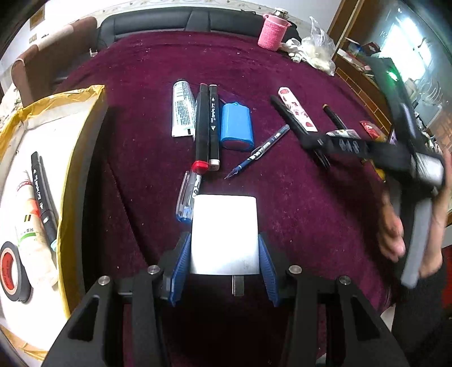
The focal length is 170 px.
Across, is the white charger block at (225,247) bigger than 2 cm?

Yes.

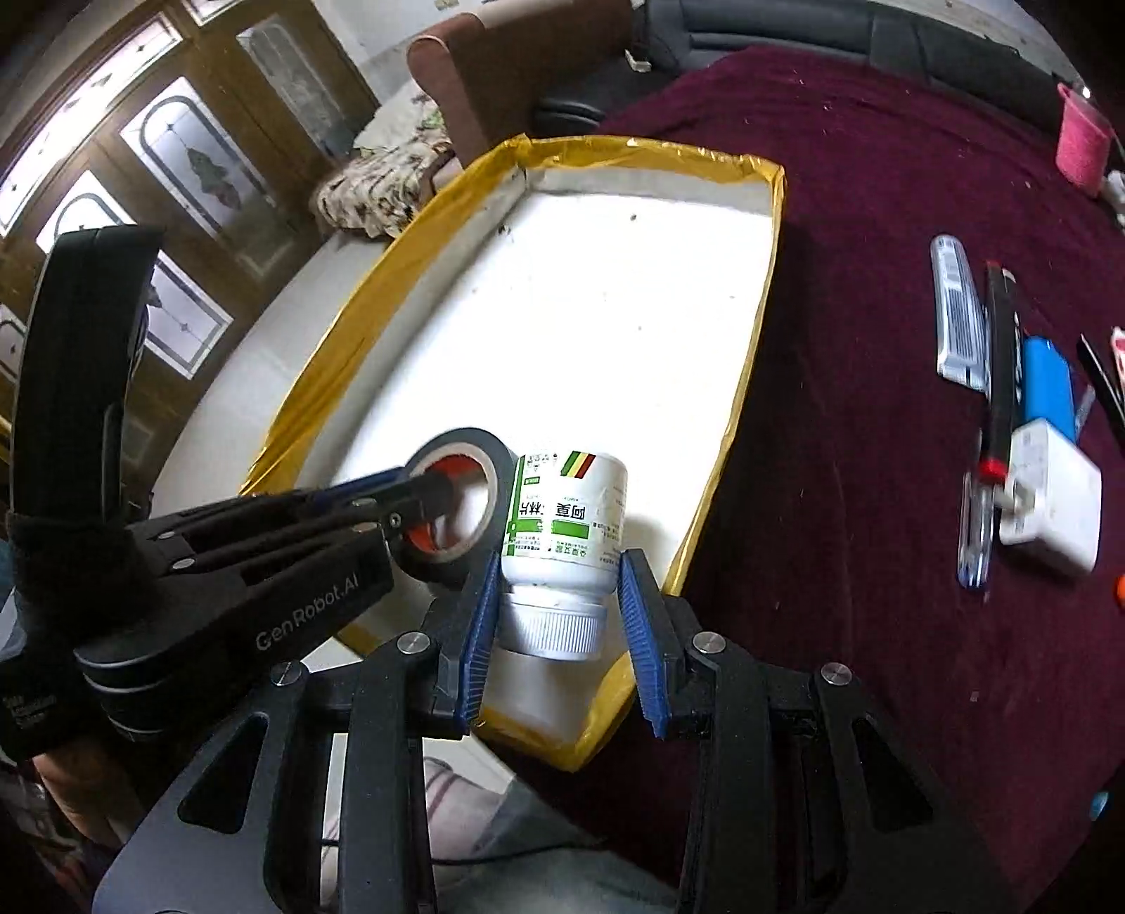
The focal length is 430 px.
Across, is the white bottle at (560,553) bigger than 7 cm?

No.

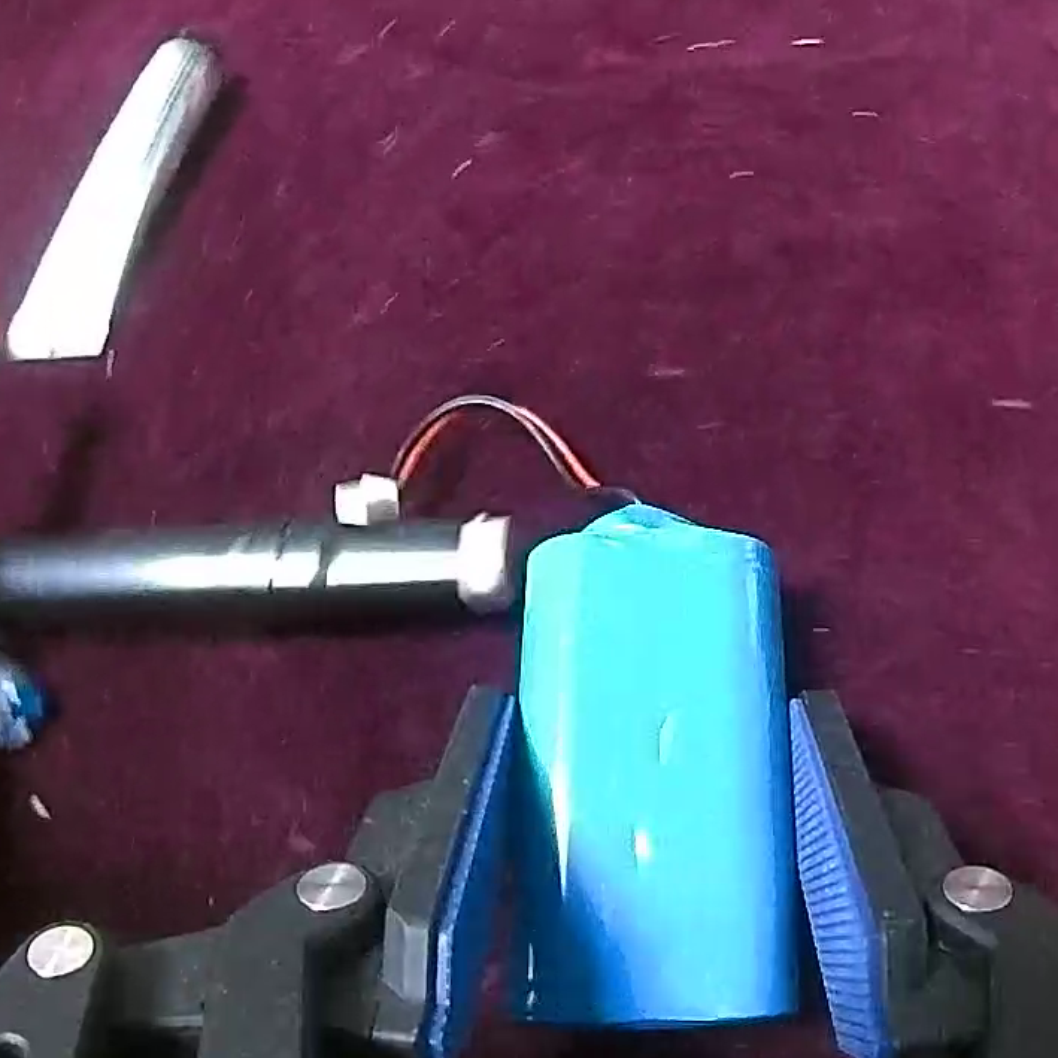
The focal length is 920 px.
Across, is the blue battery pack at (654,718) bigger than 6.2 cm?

No.

